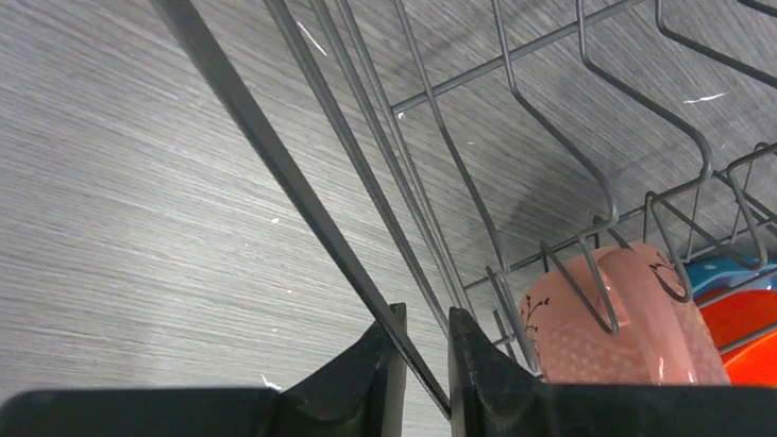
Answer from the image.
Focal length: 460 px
- fingers to the orange bowl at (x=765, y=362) forward along the gripper's pointing direction: 2.9 in
- TCP to the pinkish-tan mug along tool axis: 0.3 in
- the dish rack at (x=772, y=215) lateral position vs fingertips: right: 8.9 in
- side offset from the gripper to the pinkish-tan mug: right: 3.8 in
- lateral gap from the jaws to the orange bowl: right: 9.9 in
- fingertip plane to the dish rack: 5.1 in
